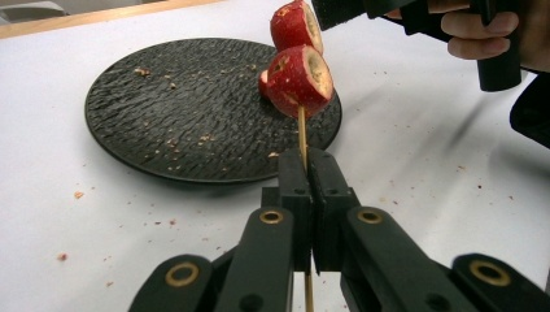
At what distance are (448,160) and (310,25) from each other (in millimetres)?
187

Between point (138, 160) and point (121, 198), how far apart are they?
0.028 meters

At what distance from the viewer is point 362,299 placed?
0.218ft

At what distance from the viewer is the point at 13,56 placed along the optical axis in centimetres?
28.0

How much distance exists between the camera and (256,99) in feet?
0.858

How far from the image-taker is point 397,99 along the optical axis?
1.019 ft

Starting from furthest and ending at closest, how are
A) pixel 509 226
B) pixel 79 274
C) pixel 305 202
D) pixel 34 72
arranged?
pixel 34 72
pixel 509 226
pixel 79 274
pixel 305 202

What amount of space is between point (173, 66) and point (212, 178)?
0.509ft

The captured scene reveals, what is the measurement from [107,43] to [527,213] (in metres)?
0.435

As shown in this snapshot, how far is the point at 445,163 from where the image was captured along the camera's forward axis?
0.244m

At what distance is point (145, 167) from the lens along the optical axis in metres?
0.175

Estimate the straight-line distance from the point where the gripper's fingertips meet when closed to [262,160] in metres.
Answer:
0.088

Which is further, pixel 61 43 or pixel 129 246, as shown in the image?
pixel 61 43

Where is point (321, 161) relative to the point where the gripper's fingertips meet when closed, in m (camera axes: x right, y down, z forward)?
(0.006, -0.006, -0.017)

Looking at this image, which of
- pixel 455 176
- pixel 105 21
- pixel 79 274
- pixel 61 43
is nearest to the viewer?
pixel 79 274

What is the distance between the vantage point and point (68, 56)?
292 millimetres

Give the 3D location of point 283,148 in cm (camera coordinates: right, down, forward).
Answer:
(0.6, -0.6, 21.2)

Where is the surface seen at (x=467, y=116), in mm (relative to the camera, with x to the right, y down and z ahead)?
(207, -43, 301)

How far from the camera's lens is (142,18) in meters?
0.378

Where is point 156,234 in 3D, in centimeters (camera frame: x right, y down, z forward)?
(-7.2, 4.7, 16.9)

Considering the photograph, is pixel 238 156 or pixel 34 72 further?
pixel 34 72

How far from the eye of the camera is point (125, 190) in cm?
18.7

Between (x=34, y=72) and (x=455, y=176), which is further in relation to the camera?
(x=34, y=72)

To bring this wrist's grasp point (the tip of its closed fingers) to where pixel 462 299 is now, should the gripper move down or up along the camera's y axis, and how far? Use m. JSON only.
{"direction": "down", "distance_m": 0.016}

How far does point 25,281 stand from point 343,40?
16.52 inches

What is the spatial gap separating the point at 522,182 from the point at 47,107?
407 millimetres

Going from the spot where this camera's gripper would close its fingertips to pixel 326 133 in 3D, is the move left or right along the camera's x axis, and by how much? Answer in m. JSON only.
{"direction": "right", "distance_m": 0.031}
